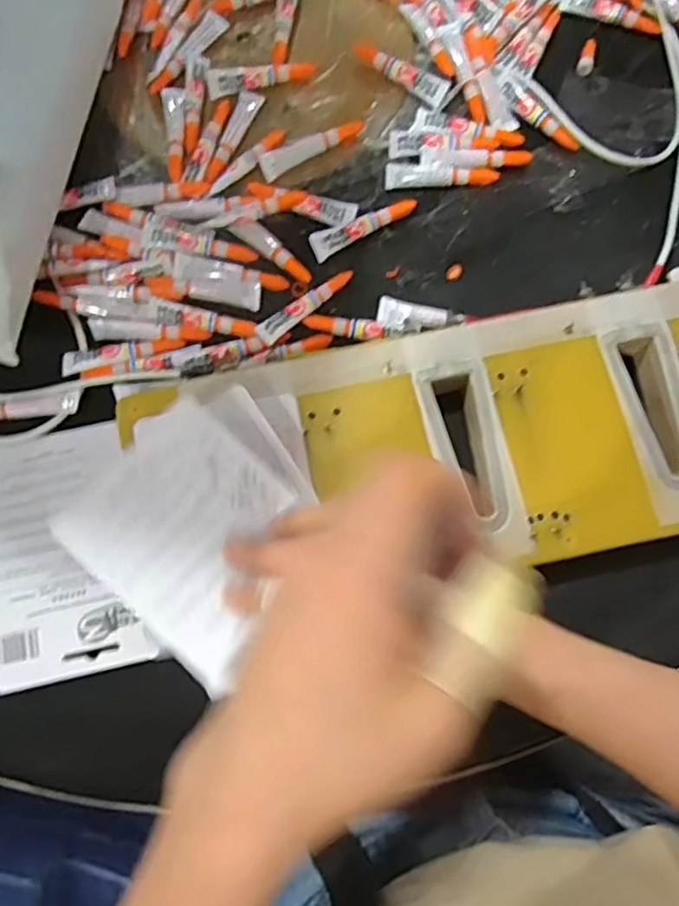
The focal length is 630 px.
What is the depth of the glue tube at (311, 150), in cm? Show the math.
Edge pixels: (261, 174), (363, 122)
Actual size ≈ 9.0 cm
Size in the image = sqrt((363 - 261)^2 + (174 - 122)^2) = 114 px
Distance = focal length * actual size / size in the image = 630 * 9.0 / 114 = 49.7 cm
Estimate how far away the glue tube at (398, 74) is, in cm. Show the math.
Edge pixels: (353, 52), (450, 96)
Actual size ≈ 8.6 cm
Size in the image = sqrt((450 - 353)^2 + (96 - 52)^2) = 107 px
Distance = focal length * actual size / size in the image = 630 * 8.6 / 107 = 50.6 cm
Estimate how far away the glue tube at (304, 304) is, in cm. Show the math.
Edge pixels: (258, 339), (352, 275)
Actual size ≈ 8.5 cm
Size in the image = sqrt((352 - 258)^2 + (339 - 275)^2) = 114 px
Distance = focal length * actual size / size in the image = 630 * 8.5 / 114 = 47.0 cm
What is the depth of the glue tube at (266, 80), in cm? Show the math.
Edge pixels: (205, 80), (317, 72)
Actual size ≈ 8.9 cm
Size in the image = sqrt((317 - 205)^2 + (80 - 72)^2) = 112 px
Distance = focal length * actual size / size in the image = 630 * 8.9 / 112 = 50.1 cm
